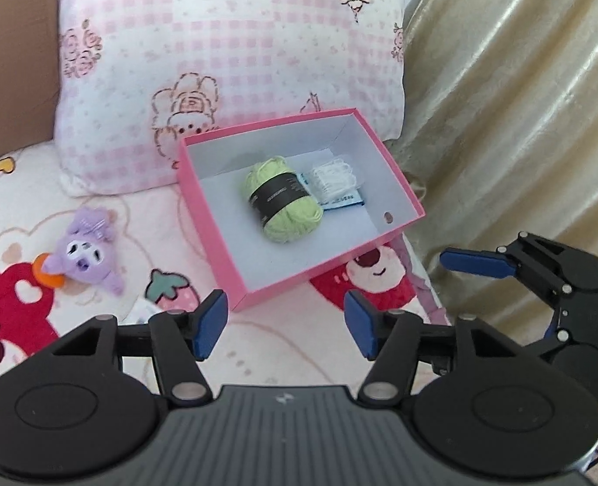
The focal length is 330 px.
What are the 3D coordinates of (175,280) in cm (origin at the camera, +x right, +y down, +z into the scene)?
(-15.7, 5.0, 39.5)

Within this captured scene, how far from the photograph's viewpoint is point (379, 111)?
0.581 meters

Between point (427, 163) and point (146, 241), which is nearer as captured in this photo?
point (146, 241)

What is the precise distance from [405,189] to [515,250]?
27.7cm

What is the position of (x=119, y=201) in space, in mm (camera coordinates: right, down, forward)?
(-250, -55, 405)

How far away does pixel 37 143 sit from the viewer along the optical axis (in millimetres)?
371

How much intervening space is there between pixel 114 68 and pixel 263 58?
215 mm

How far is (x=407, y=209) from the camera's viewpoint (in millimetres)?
472

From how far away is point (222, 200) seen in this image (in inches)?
18.39

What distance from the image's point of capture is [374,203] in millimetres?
530

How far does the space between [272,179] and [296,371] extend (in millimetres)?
253

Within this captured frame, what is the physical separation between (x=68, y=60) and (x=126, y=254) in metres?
0.277

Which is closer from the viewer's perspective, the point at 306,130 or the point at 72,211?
the point at 72,211

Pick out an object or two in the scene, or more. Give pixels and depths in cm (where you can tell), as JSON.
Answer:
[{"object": "pink box", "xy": [210, 213]}, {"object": "purple plush toy", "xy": [87, 252], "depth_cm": 33.1}, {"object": "green yarn ball", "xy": [284, 204], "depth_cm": 42.1}, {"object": "golden curtain", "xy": [519, 103], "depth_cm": 54.4}, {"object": "pink checked pillow", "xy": [227, 51], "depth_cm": 38.8}]

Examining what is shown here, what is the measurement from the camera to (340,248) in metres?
0.505

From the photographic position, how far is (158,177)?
423 millimetres

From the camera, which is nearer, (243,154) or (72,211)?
(72,211)

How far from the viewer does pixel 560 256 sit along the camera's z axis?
176 mm
